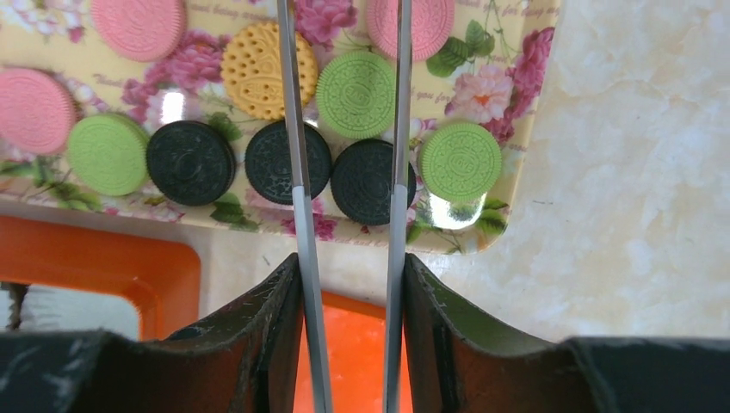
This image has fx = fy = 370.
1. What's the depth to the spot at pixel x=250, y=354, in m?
0.063 m
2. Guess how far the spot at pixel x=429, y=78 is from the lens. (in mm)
198 mm
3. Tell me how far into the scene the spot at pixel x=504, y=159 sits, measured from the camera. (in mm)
205 mm
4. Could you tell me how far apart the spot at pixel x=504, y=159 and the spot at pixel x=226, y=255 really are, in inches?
6.8 in
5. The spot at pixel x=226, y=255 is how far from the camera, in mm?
228 mm
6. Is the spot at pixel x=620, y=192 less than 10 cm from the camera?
no
